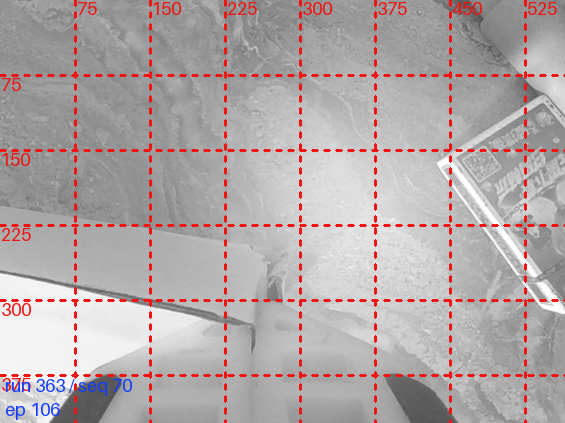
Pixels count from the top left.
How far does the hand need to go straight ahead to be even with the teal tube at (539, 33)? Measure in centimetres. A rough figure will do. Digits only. 15
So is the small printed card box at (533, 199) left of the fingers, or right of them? right
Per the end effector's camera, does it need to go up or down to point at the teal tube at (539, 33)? up
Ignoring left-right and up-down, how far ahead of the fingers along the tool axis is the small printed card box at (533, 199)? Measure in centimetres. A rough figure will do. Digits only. 11
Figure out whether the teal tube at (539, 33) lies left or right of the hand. right
